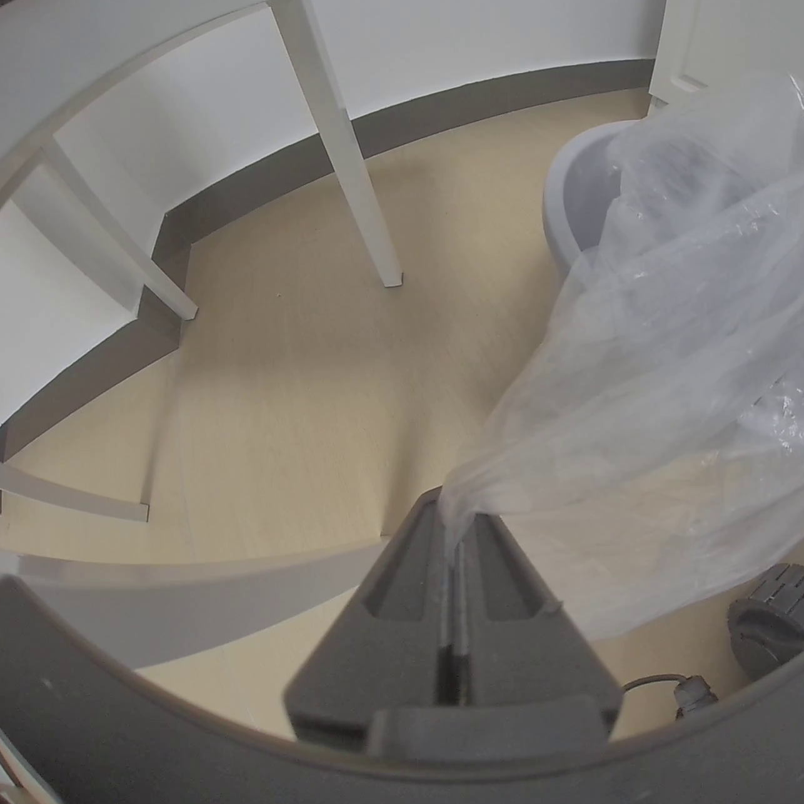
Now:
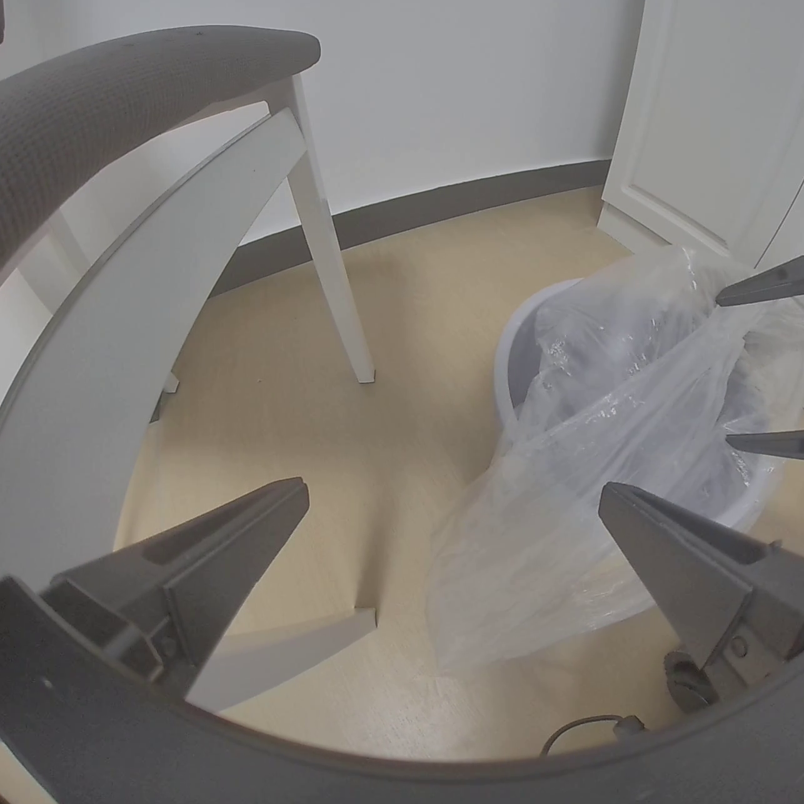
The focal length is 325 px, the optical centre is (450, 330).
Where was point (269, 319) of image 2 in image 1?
[289, 234]
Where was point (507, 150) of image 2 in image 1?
[540, 44]
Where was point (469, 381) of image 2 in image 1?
[509, 279]
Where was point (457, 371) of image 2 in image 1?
[495, 269]
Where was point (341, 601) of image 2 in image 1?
[365, 527]
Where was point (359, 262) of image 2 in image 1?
[383, 169]
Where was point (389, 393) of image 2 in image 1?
[419, 295]
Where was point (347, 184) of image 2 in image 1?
[363, 86]
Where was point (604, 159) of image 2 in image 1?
[648, 58]
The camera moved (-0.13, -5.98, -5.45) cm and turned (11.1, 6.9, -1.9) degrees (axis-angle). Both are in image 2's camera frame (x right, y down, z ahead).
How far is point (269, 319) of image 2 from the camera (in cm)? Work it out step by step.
In image 1: (289, 234)
Lens distortion: too large to triangulate
Depth by eye ~ 57.9 cm
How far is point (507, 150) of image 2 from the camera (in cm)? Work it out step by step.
In image 1: (540, 44)
Lens distortion: too large to triangulate
Depth by eye ~ 76.8 cm
